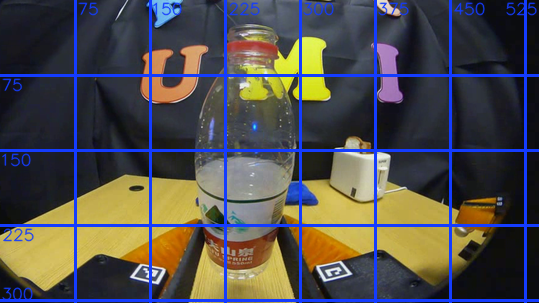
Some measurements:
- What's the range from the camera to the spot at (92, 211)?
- 30.3 centimeters
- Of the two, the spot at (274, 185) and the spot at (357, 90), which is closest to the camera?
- the spot at (274, 185)
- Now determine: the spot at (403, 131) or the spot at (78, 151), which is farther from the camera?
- the spot at (403, 131)
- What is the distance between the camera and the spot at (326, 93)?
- 66.3 centimeters
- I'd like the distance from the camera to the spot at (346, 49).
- 64.6 centimeters
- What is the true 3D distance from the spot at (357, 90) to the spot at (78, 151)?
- 114.8 centimeters
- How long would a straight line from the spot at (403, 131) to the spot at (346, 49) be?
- 46.0 centimeters
